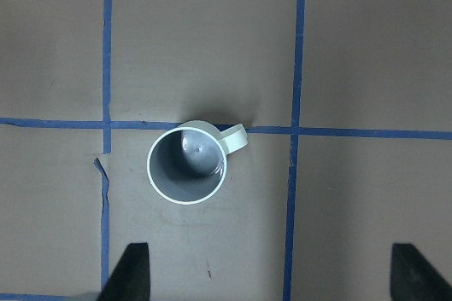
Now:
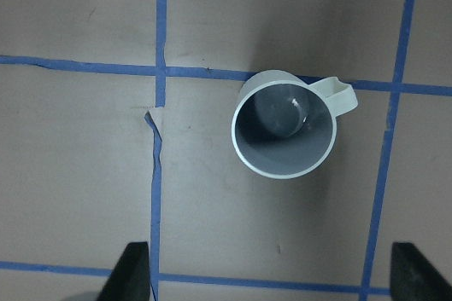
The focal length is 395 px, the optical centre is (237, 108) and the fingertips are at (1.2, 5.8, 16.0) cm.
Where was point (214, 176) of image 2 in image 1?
[153, 211]
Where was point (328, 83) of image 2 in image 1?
[233, 129]
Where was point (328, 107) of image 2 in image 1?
[221, 146]
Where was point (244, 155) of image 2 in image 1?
[159, 187]
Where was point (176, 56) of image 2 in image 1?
[118, 113]
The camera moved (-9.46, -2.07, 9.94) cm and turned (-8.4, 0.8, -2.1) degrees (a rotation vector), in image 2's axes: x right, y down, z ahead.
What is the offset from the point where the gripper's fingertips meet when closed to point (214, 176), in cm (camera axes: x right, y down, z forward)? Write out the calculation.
Match in image 1: (153, 211)
Lens distortion: small
With the camera's turn undone = (153, 211) rotated by (8.4, -0.8, 2.1) degrees = (147, 148)
Shift in x = 147 - 214 = -67 px
Pixels from centre = 147 - 237 = -90 px
Depth = (focal length × move right - pixels from centre × move ahead) / shift = (395 × (-9.46) - (-90) × 9.94) / (-67) = (-3736.7 - (-894.6)) / (-67) = -2842.1 / (-67) = 42.4 cm
Right of the camera = (x - centre x) × depth / focal length = (214 - 237) × 42.4 / 395 = -2.5 cm
Down from the camera = (y - centre y) × depth / focal length = (176 - 108) × 42.4 / 395 = 7.3 cm
Offset = (right, down, depth) - fingertips = (-2.5, 7.3, 42.4) - (1.2, 5.8, 16.0) = (-3.7, 1.5, 26.4) cm
Between the fingers? no
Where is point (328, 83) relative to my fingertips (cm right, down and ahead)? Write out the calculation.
Match in image 1: (233, 129)
Lens distortion: small
With the camera's turn undone = (233, 129) rotated by (8.4, -0.8, 2.1) degrees = (228, 71)
Shift in x = 228 - 328 = -100 px
Pixels from centre = 228 - 237 = -9 px
Depth = (focal length × move right - pixels from centre × move ahead) / shift = (395 × (-9.46) - (-9) × 9.94) / (-100) = (-3736.7 - (-89.46)) / (-100) = -3647.24 / (-100) = 36.5 cm
Right of the camera = (x - centre x) × depth / focal length = (328 - 237) × 36.5 / 395 = 8.4 cm
Down from the camera = (y - centre y) × depth / focal length = (83 - 108) × 36.5 / 395 = -2.3 cm
Offset = (right, down, depth) - fingertips = (8.4, -2.3, 36.5) - (1.2, 5.8, 16.0) = (7.2, -8.1, 20.5) cm
Between the fingers? no
